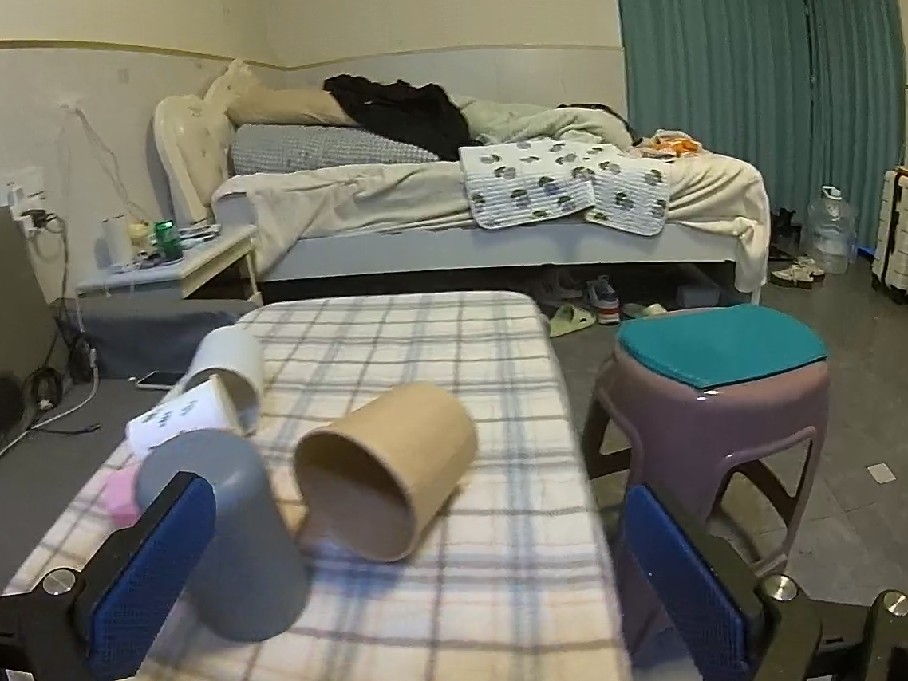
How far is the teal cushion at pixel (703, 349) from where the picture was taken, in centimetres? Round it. approx. 53cm
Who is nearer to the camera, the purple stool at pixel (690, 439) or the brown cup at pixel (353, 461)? the brown cup
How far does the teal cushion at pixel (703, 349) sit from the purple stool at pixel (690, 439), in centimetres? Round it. approx. 12cm
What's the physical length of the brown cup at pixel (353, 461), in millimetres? approx. 112mm
